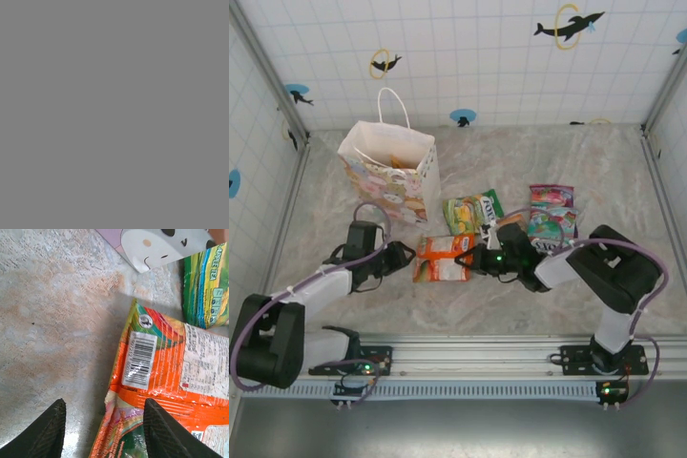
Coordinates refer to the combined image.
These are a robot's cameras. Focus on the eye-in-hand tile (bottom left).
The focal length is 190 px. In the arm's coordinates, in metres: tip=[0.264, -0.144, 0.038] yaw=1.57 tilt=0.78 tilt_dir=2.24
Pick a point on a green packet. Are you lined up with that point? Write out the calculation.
Green packet: pixel (217, 282)
Going straight down, the gripper lands at: (74, 394)
Error right in the image ≈ 0.132 m
Error up in the image ≈ 0.087 m
Image right, in the arm's axes = (cos(yaw), sin(yaw)) = (cos(1.57), sin(1.57)) = (0.001, 1.000)
Image up, in the arm's axes = (-sin(yaw), cos(yaw)) = (-1.000, 0.001)
Move = error right × image right + error up × image up = 0.132 × (0.001, 1.000) + 0.087 × (-1.000, 0.001) = (-0.087, 0.132) m
Goal = tip + move = (0.264, -0.144) + (-0.087, 0.132) = (0.177, -0.012) m
Distance to move = √((-0.087)² + 0.132²) = 0.158 m
Lined up (within 0.02 m)? 0.158 ≥ 0.02, so no
